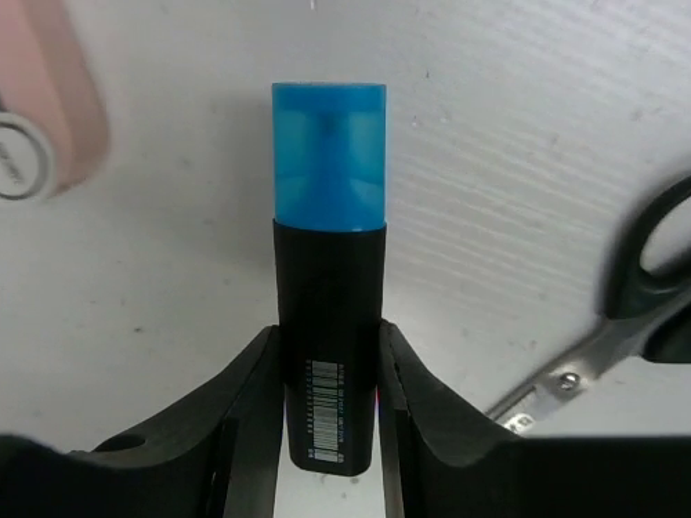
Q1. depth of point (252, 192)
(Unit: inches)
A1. 6.9 in from the camera.

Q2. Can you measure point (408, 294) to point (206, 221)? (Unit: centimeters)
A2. I get 7.0 cm.

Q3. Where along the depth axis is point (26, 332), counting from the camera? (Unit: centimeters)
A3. It's about 19.3 cm away.

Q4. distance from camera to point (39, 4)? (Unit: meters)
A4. Approximately 0.146 m.

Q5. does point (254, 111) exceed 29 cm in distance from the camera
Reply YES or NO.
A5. NO

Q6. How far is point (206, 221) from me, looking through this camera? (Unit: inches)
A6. The depth is 7.0 in.

